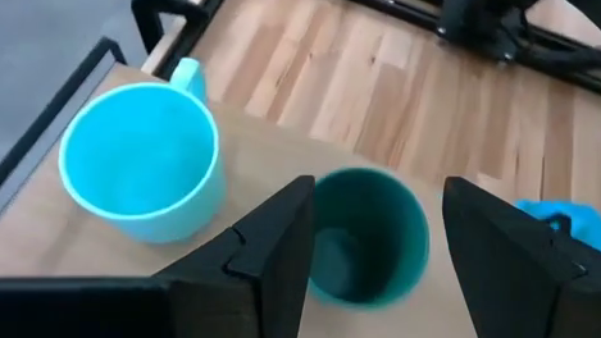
Prompt: Tell me how far the end effector's fingertips are from the mug at (141,168).
Options: 80 cm | 46 cm | 27 cm
Response: 27 cm

Prompt: Tell me how far the end effector's fingertips are from the green cup at (365,237).
Options: 33 cm | 22 cm
Response: 22 cm

